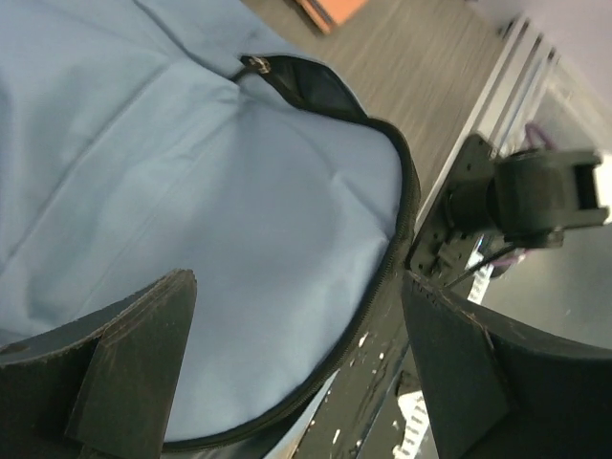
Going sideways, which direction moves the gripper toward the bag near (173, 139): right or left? left
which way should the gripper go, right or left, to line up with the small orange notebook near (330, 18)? right
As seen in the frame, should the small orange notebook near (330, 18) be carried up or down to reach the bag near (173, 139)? down
